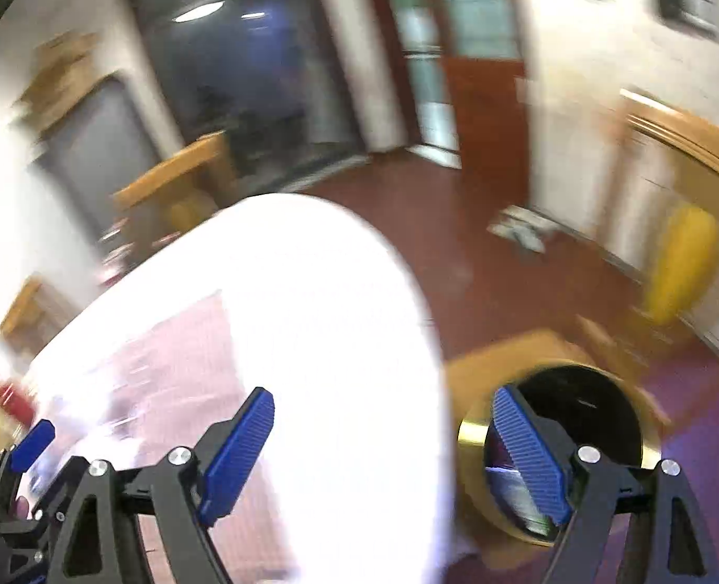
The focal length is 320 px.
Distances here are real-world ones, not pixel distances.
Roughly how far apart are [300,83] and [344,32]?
594 millimetres

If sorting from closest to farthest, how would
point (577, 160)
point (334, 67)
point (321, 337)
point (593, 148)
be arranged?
point (321, 337) < point (593, 148) < point (577, 160) < point (334, 67)

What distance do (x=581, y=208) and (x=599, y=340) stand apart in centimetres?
105.8

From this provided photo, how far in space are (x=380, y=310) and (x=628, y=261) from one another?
1434mm

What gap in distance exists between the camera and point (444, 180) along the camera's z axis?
6.983 feet

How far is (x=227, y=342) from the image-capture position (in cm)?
39.1

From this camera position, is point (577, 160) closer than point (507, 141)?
Yes

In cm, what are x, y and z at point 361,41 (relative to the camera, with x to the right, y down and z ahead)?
(-3.9, -204.7, 203.0)

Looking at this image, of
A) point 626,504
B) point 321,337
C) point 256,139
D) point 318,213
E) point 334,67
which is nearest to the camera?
point 626,504

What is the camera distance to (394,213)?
197.3cm

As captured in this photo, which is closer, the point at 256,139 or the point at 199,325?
the point at 199,325

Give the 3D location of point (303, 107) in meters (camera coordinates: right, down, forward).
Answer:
(-0.516, -1.610, 2.438)

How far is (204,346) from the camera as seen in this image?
399 millimetres

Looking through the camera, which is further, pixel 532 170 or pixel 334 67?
pixel 334 67

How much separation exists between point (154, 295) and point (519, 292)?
1.299 metres

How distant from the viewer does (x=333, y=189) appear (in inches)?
98.56

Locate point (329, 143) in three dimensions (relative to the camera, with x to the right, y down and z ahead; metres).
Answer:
(-0.296, -1.376, 2.751)

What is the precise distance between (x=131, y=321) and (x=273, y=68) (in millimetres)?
2489

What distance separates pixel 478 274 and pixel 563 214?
609 millimetres

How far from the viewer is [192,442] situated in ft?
0.960

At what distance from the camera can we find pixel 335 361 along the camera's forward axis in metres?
0.325

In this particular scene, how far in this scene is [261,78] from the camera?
6.958ft

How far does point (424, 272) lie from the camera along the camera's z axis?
150.1 centimetres
